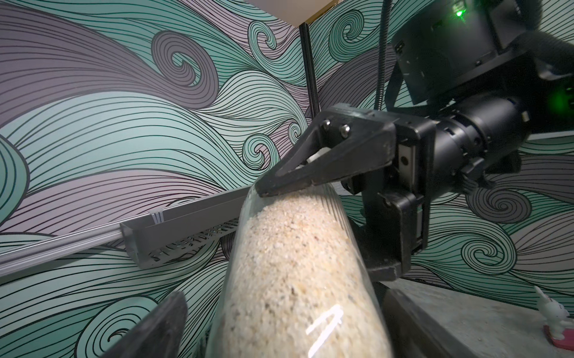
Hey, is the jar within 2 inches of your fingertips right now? Yes
